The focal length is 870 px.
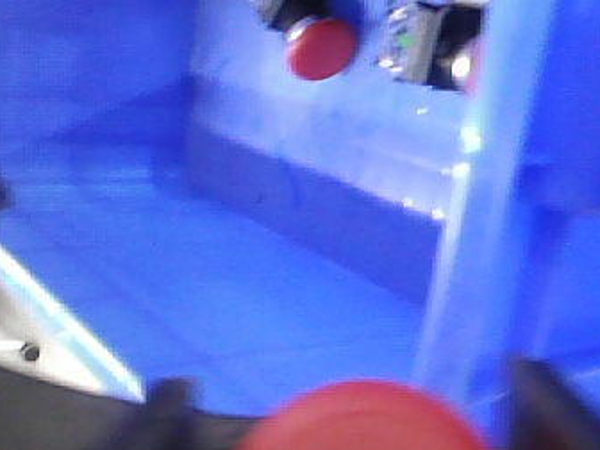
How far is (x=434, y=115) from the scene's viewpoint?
0.41 meters

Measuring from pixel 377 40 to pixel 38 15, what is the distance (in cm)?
21.9

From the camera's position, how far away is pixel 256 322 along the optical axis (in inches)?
15.37

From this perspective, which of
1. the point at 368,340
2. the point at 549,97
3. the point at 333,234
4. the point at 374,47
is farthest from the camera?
the point at 333,234

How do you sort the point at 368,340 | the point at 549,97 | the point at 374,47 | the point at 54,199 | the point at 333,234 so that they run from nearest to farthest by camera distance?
1. the point at 549,97
2. the point at 368,340
3. the point at 374,47
4. the point at 333,234
5. the point at 54,199

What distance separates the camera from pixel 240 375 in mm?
338

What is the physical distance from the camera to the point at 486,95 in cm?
18.6

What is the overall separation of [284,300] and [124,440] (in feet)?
1.06

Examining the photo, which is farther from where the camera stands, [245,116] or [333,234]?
[245,116]

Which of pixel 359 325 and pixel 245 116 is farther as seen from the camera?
pixel 245 116

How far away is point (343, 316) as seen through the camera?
407 mm

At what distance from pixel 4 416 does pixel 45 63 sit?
0.41m

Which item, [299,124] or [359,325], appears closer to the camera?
[359,325]

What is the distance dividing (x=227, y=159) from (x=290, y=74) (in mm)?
77

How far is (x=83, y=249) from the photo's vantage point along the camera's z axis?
454mm

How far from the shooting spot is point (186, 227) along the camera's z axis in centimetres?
50.8

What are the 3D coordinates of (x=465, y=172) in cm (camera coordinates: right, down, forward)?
(3.6, -1.2, 18.9)

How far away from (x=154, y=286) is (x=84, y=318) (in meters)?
0.05

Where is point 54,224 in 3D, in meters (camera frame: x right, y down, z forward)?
(-0.132, -0.001, 0.480)

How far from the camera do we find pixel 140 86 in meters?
0.58

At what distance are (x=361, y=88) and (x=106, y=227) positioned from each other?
160 mm

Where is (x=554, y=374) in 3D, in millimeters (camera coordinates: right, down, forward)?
(32, 19, 109)

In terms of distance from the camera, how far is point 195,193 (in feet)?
1.89
